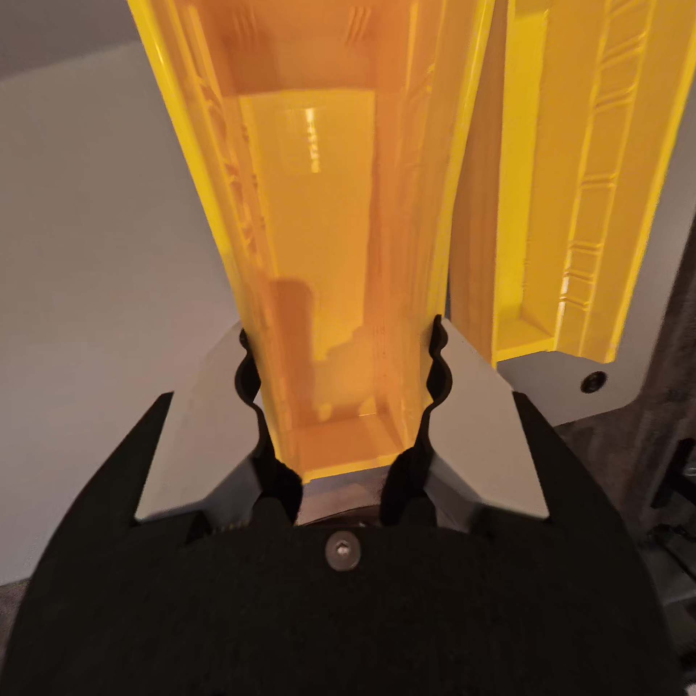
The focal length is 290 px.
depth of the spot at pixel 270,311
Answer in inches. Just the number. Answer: 6.8
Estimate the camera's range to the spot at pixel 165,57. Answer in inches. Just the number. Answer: 3.4
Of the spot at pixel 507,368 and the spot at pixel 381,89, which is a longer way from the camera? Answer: spot at pixel 507,368
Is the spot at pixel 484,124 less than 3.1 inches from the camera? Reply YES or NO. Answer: NO.
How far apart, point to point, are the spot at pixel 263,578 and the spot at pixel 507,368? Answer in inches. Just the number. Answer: 14.9
